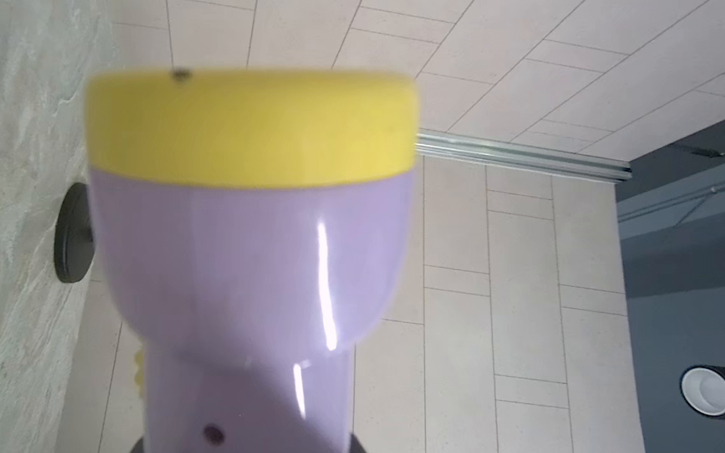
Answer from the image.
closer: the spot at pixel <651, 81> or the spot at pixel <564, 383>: the spot at pixel <651, 81>
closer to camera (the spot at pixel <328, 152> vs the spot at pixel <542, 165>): the spot at pixel <328, 152>
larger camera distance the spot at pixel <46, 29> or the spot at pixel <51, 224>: the spot at pixel <51, 224>
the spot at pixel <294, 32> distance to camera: 59.0 centimeters
